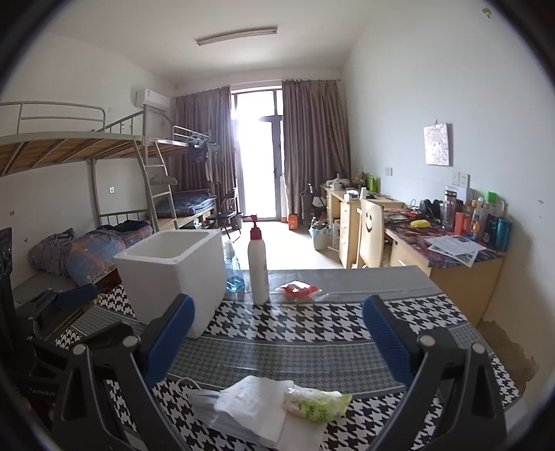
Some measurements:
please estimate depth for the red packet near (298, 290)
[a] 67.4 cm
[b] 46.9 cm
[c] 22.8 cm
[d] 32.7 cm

[b]

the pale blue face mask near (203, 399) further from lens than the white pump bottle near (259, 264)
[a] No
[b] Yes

[a]

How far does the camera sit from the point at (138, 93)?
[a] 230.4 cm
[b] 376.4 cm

[a]

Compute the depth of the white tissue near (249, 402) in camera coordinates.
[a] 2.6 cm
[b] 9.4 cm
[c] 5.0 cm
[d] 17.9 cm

[d]

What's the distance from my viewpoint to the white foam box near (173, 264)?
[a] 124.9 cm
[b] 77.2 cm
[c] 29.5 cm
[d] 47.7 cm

[c]

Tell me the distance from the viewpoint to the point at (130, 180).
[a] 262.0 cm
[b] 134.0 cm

[a]

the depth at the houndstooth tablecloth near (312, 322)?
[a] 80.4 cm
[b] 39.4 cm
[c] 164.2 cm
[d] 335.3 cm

[b]

